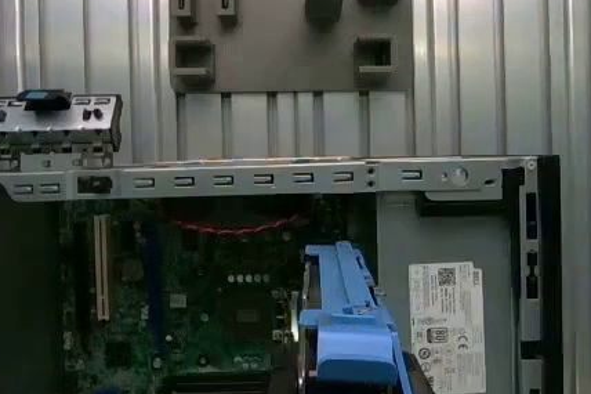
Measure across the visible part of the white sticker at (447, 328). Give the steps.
Actual size: about 4.2 cm
Endpoints: (412, 329), (484, 327)
Size in the image = sqrt((484 - 412)^2 + (329 - 327)^2) = 72 px
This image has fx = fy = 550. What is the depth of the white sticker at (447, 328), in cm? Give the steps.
Distance = focal length * actual size / size in the image = 550 * 4.2 / 72 = 32.1 cm
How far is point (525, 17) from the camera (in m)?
0.474
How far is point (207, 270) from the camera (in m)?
0.457
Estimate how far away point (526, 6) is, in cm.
47.4
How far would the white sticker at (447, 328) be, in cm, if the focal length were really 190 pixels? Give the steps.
Distance = focal length * actual size / size in the image = 190 * 4.2 / 72 = 11.1 cm
